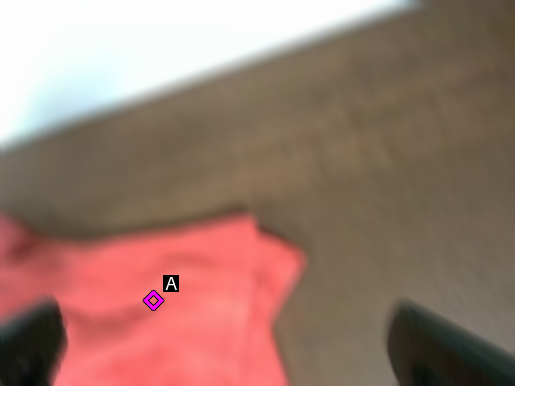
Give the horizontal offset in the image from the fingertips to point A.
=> Laterally, point A lies away from the gripper tips by 67 mm left.
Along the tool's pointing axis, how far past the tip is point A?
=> To be level with point A, the gripper must still advance 176 mm.
